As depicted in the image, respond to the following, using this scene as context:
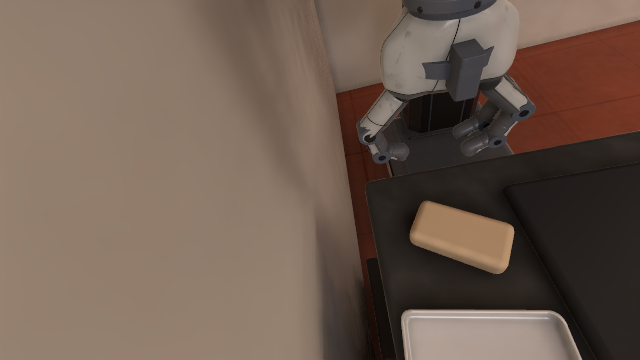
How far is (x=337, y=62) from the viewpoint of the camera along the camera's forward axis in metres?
1.77

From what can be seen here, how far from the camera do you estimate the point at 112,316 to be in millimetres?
84

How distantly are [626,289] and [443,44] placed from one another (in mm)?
253

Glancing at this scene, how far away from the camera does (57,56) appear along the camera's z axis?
0.271 feet

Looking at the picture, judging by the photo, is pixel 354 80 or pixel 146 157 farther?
pixel 354 80

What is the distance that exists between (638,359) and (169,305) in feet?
1.04

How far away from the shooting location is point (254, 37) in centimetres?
28.4

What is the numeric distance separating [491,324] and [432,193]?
14.4 cm

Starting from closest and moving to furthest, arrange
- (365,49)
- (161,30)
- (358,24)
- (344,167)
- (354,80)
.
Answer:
(161,30) → (344,167) → (358,24) → (365,49) → (354,80)

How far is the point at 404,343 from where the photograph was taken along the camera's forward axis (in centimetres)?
24.2

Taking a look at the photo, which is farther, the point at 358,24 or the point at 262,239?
the point at 358,24

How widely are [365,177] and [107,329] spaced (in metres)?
1.41

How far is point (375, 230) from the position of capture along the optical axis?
326mm

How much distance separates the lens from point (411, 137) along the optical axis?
1196 millimetres

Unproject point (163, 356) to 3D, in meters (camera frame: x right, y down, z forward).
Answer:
(-0.056, 0.064, 0.099)

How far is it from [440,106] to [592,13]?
143.0 cm

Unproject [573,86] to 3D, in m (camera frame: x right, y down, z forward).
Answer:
(1.365, -0.504, 1.487)

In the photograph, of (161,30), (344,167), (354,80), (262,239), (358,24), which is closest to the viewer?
(161,30)

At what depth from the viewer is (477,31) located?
165 mm

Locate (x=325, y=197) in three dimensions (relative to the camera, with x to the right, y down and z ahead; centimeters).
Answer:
(1.1, 3.5, 55.4)

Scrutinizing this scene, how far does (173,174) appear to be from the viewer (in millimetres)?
123

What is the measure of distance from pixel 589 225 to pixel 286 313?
292 mm

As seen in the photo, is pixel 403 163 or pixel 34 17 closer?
pixel 34 17
